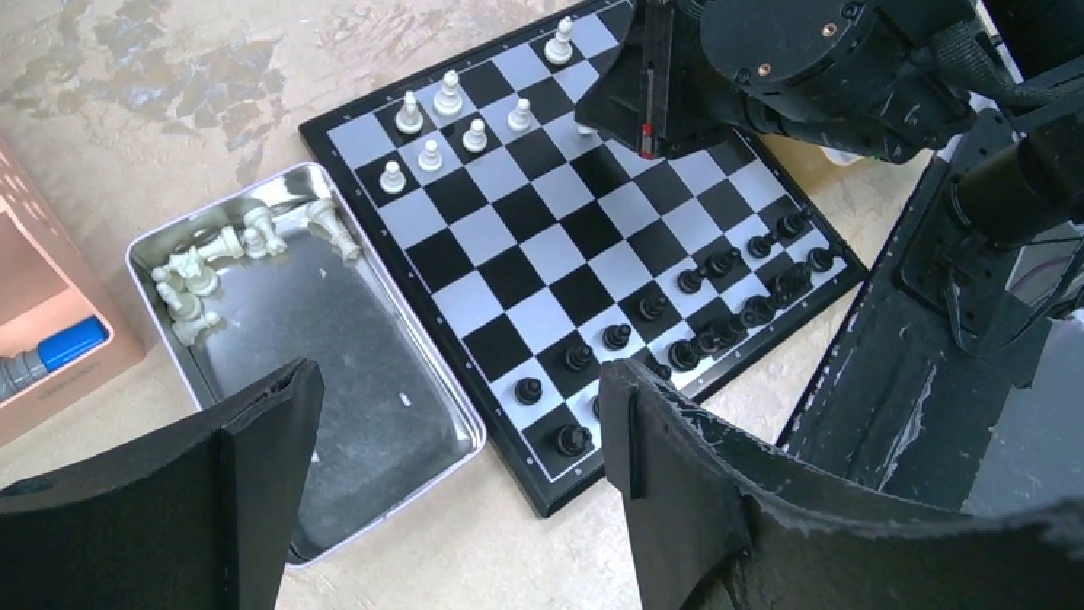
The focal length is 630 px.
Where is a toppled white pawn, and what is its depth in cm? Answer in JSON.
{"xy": [189, 329], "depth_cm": 34.7}
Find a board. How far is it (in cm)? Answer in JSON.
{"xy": [553, 227], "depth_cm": 40.3}
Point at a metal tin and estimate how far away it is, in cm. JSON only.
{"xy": [313, 307], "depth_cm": 37.5}
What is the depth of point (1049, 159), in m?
0.383
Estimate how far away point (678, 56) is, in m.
0.304
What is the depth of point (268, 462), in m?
0.111
